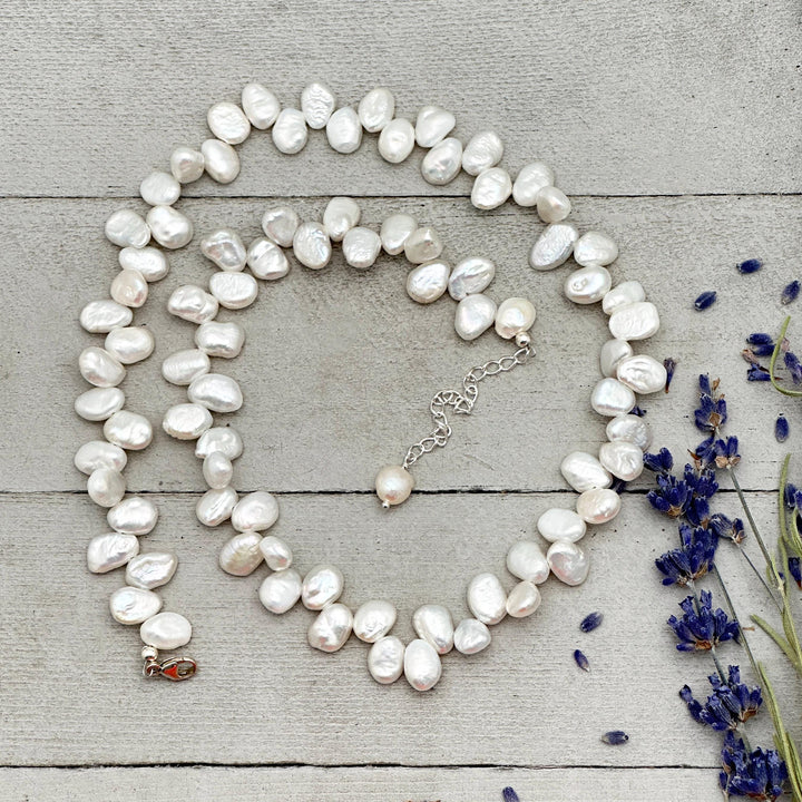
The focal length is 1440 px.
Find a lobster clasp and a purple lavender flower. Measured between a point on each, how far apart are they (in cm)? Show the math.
Lobster clasp: pixel (169, 668), depth ≈ 28.7 cm
Purple lavender flower: pixel (724, 702), depth ≈ 28.0 cm
Offset across the image ≈ 10.9 cm
Depth offset = 28.7 - 28.0 = 0.7 cm
Straight-line distance = √(offset across the image² + depth offset²) = √(10.9² + 0.7²) = 10.9 cm
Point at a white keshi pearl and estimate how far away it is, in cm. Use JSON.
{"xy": [487, 598], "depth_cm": 29.1}
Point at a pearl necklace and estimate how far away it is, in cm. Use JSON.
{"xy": [391, 476], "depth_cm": 29.6}
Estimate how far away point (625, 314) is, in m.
0.303
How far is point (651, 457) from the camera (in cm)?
29.5
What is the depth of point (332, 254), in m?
0.311
